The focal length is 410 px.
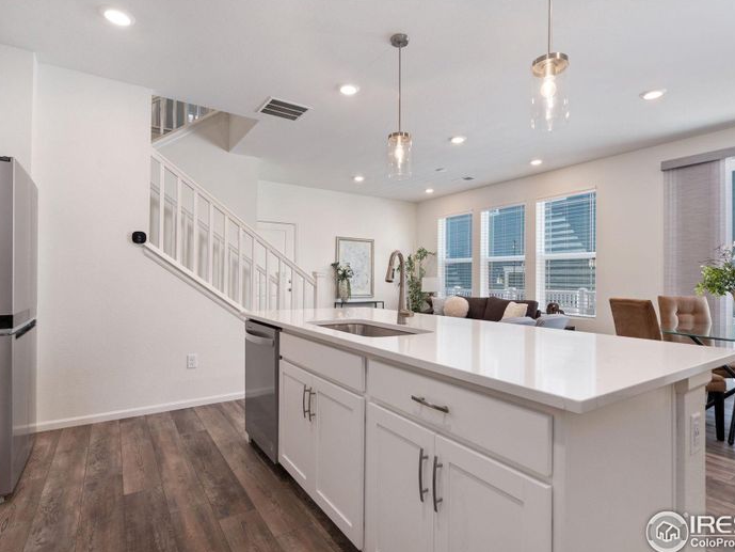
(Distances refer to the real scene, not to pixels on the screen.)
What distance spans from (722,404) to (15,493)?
4334 millimetres

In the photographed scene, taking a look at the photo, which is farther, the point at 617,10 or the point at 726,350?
the point at 617,10

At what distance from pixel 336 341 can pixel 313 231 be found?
5.55 metres

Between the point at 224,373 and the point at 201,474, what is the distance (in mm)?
1485

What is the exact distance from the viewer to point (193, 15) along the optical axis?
2.45 metres

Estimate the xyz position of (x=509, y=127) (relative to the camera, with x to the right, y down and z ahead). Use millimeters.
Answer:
(1468, -1528, 4139)

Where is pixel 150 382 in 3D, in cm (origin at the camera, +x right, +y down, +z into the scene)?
(-178, 88, 341)

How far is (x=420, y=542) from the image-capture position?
125 cm

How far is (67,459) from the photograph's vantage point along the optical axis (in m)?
2.56

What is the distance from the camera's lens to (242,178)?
208 inches

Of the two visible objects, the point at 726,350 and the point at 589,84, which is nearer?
the point at 726,350

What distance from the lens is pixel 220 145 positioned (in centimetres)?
517

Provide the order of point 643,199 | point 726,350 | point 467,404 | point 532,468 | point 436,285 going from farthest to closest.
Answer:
1. point 436,285
2. point 643,199
3. point 726,350
4. point 467,404
5. point 532,468

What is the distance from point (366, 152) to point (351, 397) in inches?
159

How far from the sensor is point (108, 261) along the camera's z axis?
129 inches

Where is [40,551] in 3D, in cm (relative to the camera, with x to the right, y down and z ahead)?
(-132, 111, 168)

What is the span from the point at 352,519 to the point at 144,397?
2.52 meters

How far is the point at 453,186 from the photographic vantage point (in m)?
6.84

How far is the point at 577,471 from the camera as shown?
0.89 metres

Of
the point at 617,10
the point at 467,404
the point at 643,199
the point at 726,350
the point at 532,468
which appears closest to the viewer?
the point at 532,468

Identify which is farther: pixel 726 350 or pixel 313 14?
pixel 313 14

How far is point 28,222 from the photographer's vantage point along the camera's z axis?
7.94 ft

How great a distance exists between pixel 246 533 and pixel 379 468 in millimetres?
775
